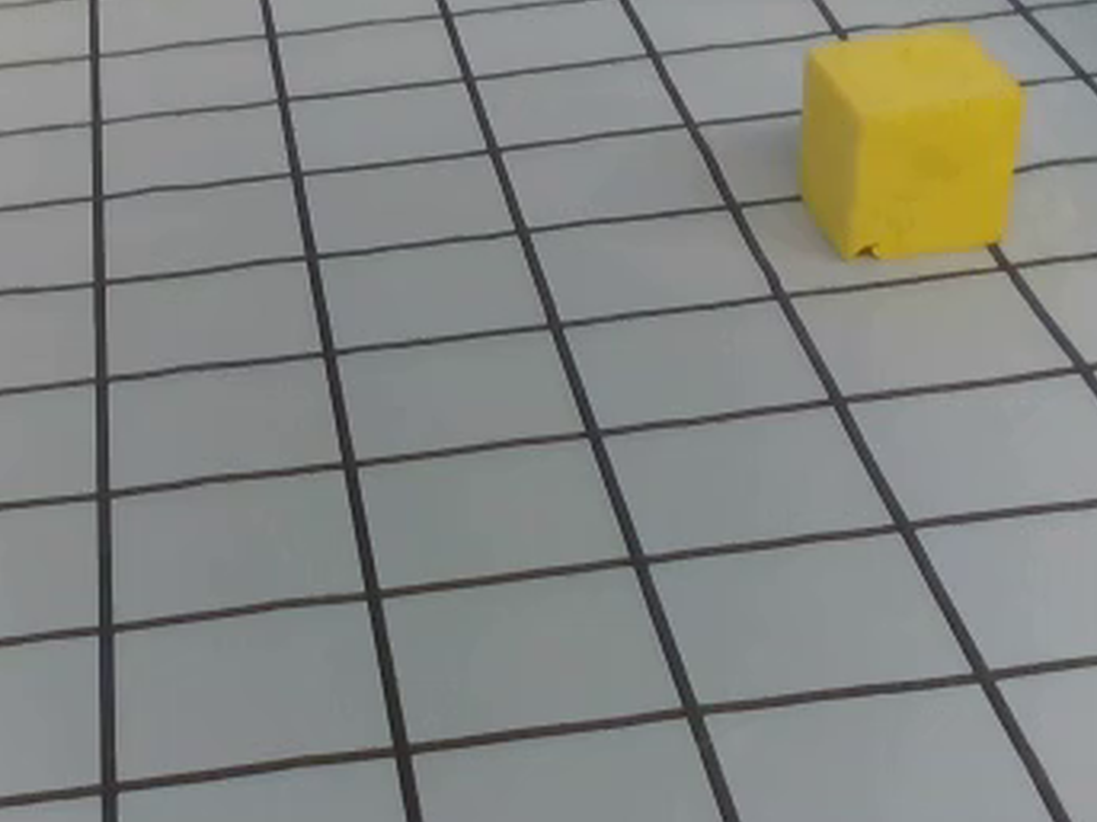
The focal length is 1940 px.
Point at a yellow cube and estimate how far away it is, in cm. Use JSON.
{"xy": [913, 119], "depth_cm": 41.0}
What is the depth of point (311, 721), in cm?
33.0
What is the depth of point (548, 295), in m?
0.432
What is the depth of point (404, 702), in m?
0.332
